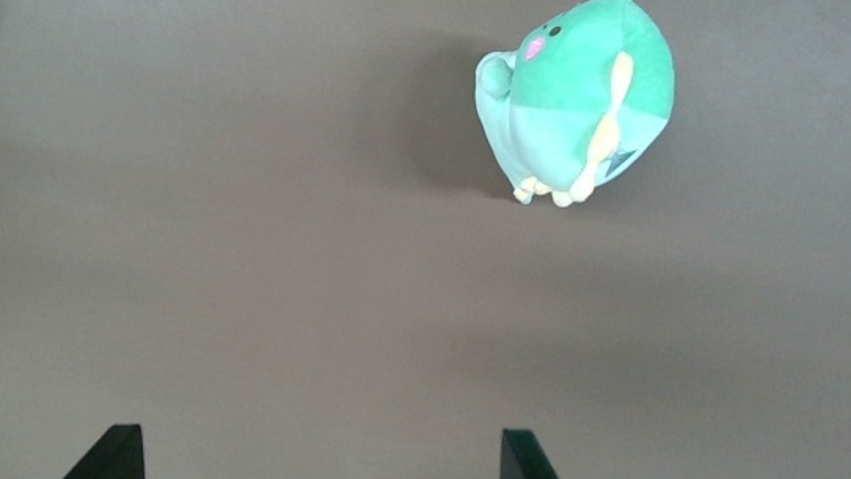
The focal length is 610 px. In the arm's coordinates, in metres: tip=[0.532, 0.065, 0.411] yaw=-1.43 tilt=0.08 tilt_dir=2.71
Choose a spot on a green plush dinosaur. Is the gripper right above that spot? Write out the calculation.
Green plush dinosaur: at (572, 106)
Going straight down, the gripper lands at: (372, 204)
Gap right in the picture: about 0.130 m
Gap up in the picture: about 0.089 m
Picture right, in the arm's axes = (cos(yaw), sin(yaw)) = (cos(-1.43), sin(-1.43)) = (0.140, -0.990)
Picture up, in the arm's axes = (-sin(yaw), cos(yaw)) = (0.990, 0.140)
Move = gap right * picture right + gap up * picture up = 0.130 * (0.140, -0.990) + 0.089 * (0.990, 0.140) = (0.106, -0.116) m
Target = tip + move = (0.532, 0.065) + (0.106, -0.116) = (0.638, -0.051) m
Length of the move = sqrt(0.106^2 + (-0.116)^2) = 0.157 m
Lined up (within 0.02 m)? 0.157 >= 0.02, so no
